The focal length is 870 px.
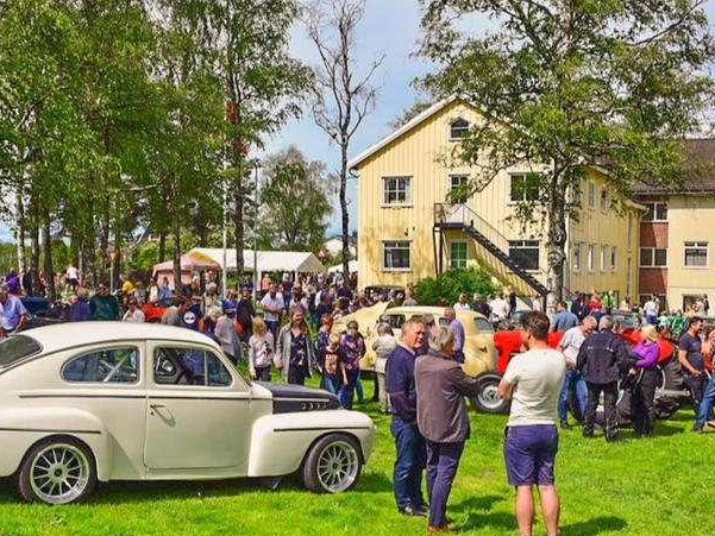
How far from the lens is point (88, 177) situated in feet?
68.0

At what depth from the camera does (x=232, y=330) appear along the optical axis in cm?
1419

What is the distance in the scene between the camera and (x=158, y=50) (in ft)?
93.4

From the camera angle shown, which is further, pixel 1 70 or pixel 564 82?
pixel 564 82

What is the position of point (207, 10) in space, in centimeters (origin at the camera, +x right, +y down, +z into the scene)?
(-566, -973, 3312)

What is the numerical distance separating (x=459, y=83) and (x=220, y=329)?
47.7 feet

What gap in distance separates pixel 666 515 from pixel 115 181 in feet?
68.1

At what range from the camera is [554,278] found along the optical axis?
26115 millimetres

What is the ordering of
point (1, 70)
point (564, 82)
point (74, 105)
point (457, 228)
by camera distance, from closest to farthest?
point (1, 70)
point (74, 105)
point (564, 82)
point (457, 228)

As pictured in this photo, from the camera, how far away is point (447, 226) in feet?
127

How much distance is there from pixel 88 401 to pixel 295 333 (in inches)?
234

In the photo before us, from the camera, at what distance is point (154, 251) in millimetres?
67111

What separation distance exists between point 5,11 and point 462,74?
1293 centimetres

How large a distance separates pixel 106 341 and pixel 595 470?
6.54 m

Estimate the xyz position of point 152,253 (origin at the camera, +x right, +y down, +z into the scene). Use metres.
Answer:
(-15.78, -1.09, 67.17)

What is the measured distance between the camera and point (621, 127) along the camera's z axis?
79.2 feet

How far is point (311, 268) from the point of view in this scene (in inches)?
2160

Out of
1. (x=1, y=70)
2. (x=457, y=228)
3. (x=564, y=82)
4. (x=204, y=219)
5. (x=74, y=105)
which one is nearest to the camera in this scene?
(x=1, y=70)

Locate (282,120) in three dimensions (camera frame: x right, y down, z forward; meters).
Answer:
(-2.98, -5.85, 34.73)

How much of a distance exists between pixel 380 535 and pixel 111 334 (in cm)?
291

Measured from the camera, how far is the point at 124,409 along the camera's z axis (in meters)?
7.50

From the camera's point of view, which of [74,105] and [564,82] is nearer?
[74,105]

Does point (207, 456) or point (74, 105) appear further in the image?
point (74, 105)
